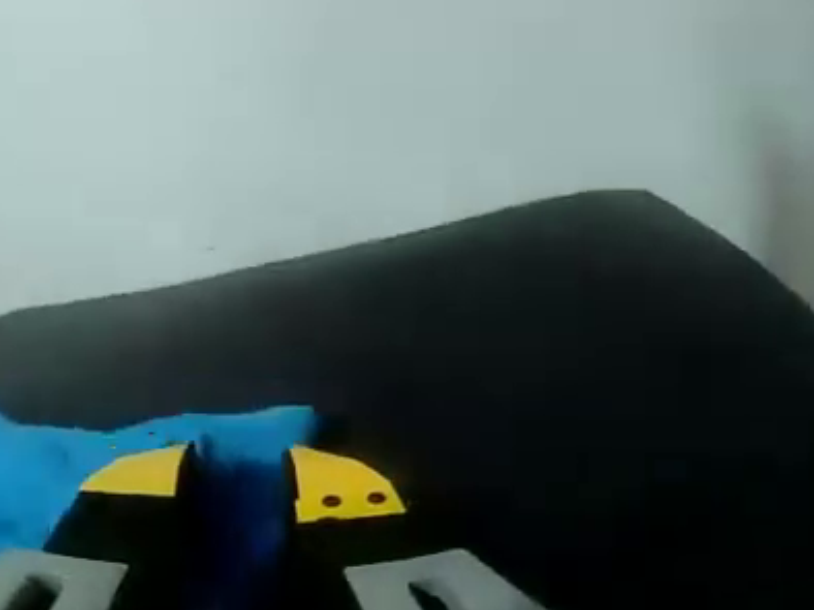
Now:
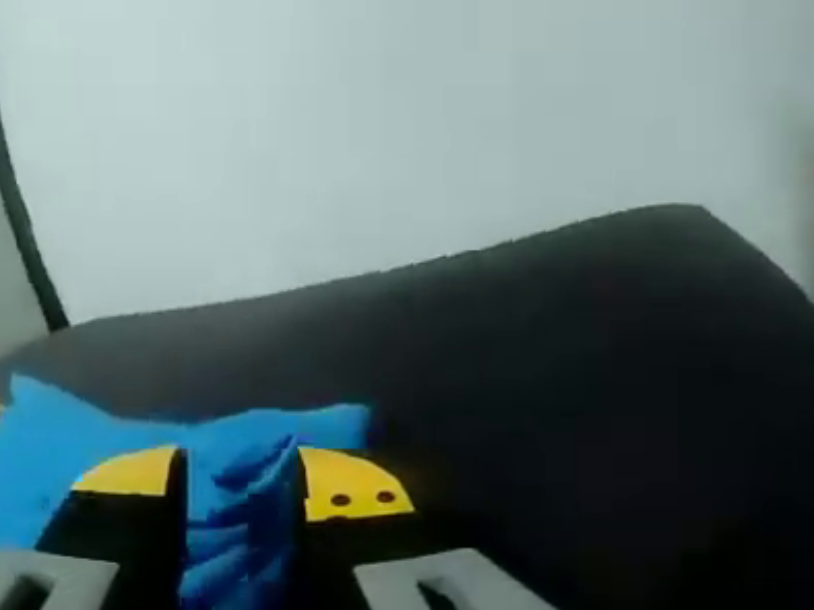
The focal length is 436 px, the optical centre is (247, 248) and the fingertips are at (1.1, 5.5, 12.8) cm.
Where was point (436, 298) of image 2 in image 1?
[376, 286]
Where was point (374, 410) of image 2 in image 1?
[325, 407]
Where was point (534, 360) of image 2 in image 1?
[500, 347]
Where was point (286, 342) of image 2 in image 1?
[214, 332]
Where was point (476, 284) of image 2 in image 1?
[417, 269]
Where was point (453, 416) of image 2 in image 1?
[419, 412]
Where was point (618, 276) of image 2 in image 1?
[574, 258]
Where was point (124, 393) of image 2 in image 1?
[43, 394]
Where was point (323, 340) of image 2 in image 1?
[254, 329]
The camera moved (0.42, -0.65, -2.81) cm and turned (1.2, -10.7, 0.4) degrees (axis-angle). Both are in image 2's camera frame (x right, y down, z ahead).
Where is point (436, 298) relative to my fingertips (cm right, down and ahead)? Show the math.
Same point in image 1: (376, 286)
Lens distortion: too large to triangulate
Depth ≈ 30.8 cm
Right of the camera ≈ 14.4 cm
Down from the camera ≈ 3.8 cm
From the fingertips = (right, down, depth) - fingertips = (14.4, 3.8, 30.8) - (1.1, 5.5, 12.8) = (13.3, -1.7, 18.0) cm
Would closing now pinch that exact spot? no
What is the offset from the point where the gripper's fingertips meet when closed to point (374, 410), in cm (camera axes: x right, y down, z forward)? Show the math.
Same point in image 1: (325, 407)
Lens distortion: too large to triangulate
Depth ≈ 19.3 cm
Right of the camera ≈ 6.1 cm
Down from the camera ≈ 7.8 cm
From the fingertips = (right, down, depth) - fingertips = (6.1, 7.8, 19.3) - (1.1, 5.5, 12.8) = (5.0, 2.3, 6.5) cm
Would closing now pinch that exact spot? no
